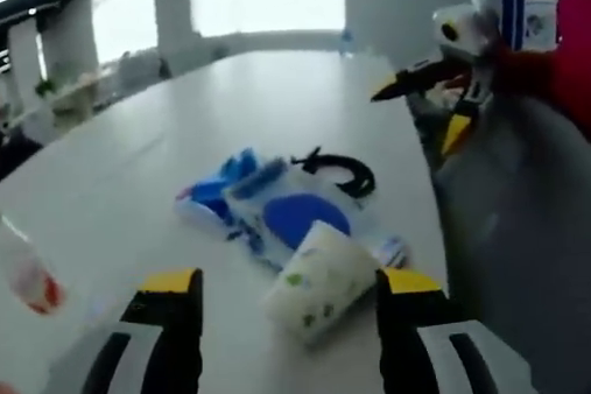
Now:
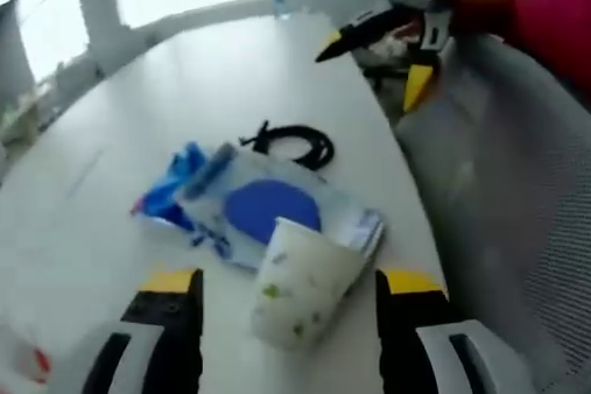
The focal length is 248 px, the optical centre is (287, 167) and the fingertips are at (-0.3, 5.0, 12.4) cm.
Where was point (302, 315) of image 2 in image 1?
[315, 307]
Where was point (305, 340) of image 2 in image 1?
[312, 333]
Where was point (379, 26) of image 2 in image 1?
[432, 75]
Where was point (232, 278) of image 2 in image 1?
[259, 274]
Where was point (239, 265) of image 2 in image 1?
[268, 262]
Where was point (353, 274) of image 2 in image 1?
[369, 280]
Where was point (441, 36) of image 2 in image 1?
[482, 91]
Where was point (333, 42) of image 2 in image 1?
[389, 85]
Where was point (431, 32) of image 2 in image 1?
[475, 85]
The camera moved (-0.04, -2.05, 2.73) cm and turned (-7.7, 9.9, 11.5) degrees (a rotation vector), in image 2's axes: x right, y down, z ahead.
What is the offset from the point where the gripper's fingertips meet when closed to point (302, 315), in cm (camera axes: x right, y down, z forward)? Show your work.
Same point in image 1: (315, 307)
Lens distortion: significant, but it mostly cancels in the depth
With the camera's turn undone = (315, 307) rotated by (7.7, -9.9, -11.5) degrees = (294, 261)
Shift in y = 261 - 315 = -54 px
Pixels from centre = 261 - 167 = 94 px
Depth = (focal length * move down - pixels from centre * move ahead) / shift = (248 * (-2.05) - 94 * 2.73) / (-54) = (-508.4 - 256.62) / (-54) = -765.02 / (-54) = 14.2 cm
Right of the camera ≈ 1.0 cm
Down from the camera ≈ 9.7 cm
Offset = (right, down, depth) - fingertips = (1.0, 9.7, 14.2) - (-0.3, 5.0, 12.4) = (1.3, 4.7, 1.8) cm
Between the fingers? no
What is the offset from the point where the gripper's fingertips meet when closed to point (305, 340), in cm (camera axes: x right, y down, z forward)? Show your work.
Same point in image 1: (312, 333)
Lens distortion: too large to triangulate
Estimated depth ≈ 13.1 cm
Right of the camera ≈ 1.2 cm
Down from the camera ≈ 11.2 cm
Offset = (right, down, depth) - fingertips = (1.2, 11.2, 13.1) - (-0.3, 5.0, 12.4) = (1.5, 6.2, 0.7) cm
Between the fingers? no
